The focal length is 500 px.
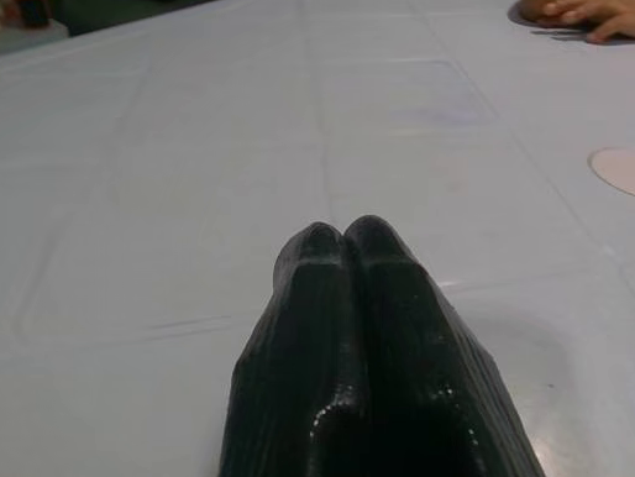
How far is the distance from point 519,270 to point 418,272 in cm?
14.4

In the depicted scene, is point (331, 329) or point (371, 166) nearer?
point (331, 329)

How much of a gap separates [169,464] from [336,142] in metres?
0.184

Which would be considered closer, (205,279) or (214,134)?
(205,279)

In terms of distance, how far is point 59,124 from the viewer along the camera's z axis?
10.83 inches

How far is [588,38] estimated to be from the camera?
0.430 meters

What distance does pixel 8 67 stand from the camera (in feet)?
1.084

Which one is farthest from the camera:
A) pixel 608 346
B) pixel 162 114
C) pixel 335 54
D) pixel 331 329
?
pixel 335 54

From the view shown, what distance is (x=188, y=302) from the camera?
0.179 m

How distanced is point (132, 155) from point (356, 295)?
212 mm

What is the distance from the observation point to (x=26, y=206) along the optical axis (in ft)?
0.711

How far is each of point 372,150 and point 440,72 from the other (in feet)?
0.429

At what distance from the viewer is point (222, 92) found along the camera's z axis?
31.6cm

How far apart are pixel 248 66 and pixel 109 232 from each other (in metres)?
0.194

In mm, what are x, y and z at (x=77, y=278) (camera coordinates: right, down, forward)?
(-89, 15, 186)

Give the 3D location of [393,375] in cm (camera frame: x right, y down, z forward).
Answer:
(0.9, 1.6, 6.1)

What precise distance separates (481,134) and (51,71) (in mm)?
282

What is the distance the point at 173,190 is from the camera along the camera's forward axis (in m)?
0.231

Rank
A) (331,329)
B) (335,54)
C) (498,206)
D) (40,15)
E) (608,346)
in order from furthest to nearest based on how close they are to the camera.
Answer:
1. (40,15)
2. (335,54)
3. (498,206)
4. (608,346)
5. (331,329)

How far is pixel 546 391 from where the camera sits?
0.524 feet

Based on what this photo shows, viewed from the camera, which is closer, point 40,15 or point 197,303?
point 197,303

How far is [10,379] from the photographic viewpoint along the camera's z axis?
0.152 meters

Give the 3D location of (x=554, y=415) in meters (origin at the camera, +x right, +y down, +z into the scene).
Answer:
(0.071, 0.053, 0.153)
